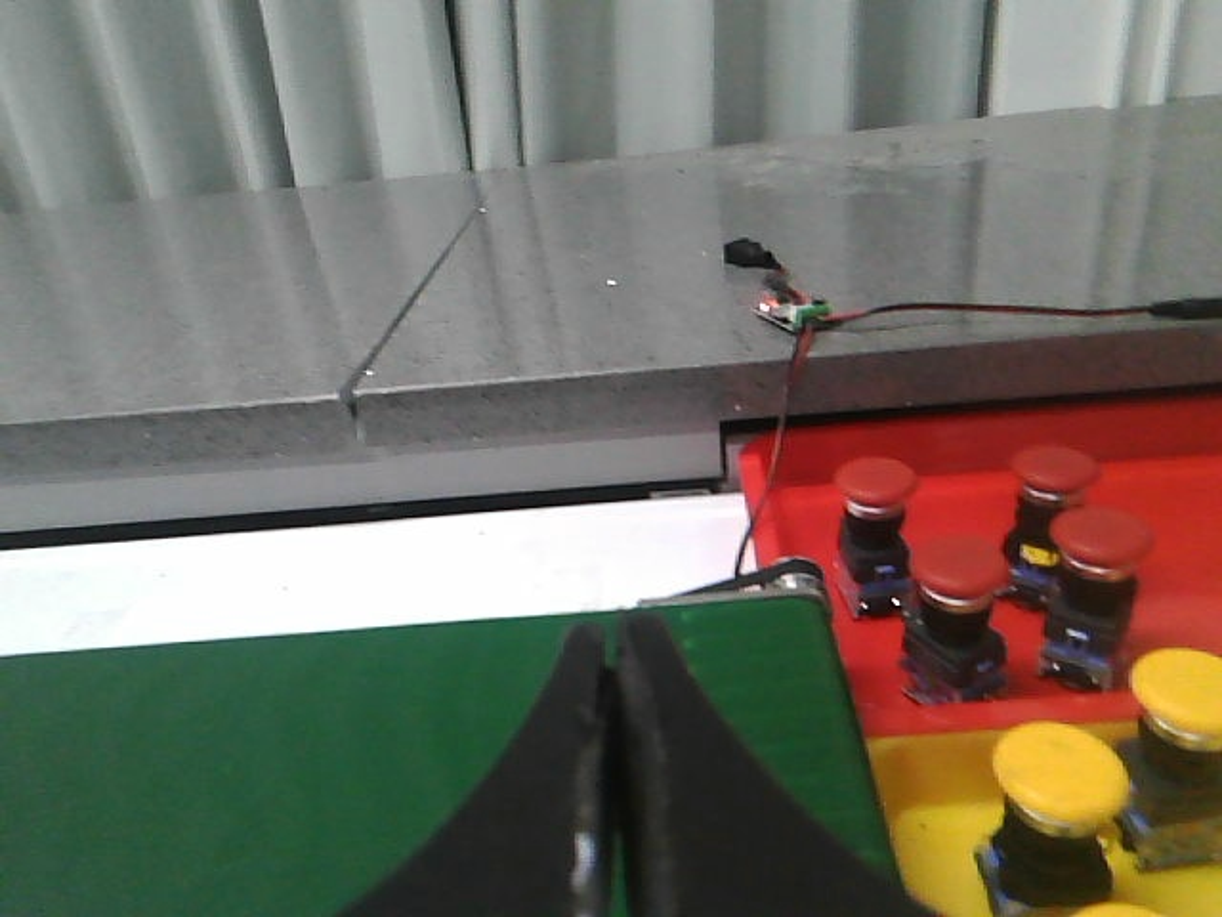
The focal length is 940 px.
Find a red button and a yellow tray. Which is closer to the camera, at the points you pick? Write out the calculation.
Red button: at (875, 482), depth: about 44.4 cm
Yellow tray: at (936, 782), depth: about 36.9 cm
Depths: 36.9 < 44.4
Answer: yellow tray
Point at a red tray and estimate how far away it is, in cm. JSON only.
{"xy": [1156, 447], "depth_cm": 56.2}
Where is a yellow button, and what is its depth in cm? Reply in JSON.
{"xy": [1062, 774], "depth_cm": 28.8}
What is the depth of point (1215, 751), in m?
0.308
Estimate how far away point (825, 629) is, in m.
0.371
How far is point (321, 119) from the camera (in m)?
1.123
